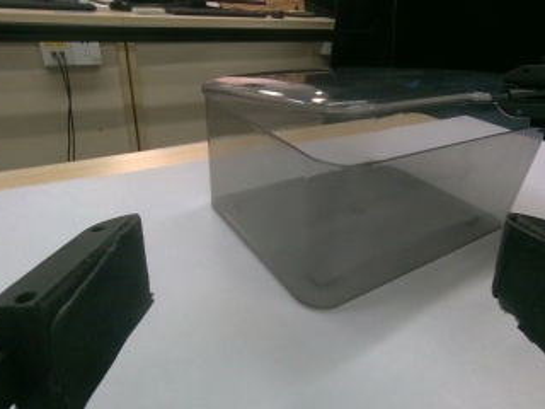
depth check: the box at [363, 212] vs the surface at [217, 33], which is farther the surface at [217, 33]
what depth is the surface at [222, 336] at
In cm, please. 20.8 cm
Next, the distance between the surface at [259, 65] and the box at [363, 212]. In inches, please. 60.7 in
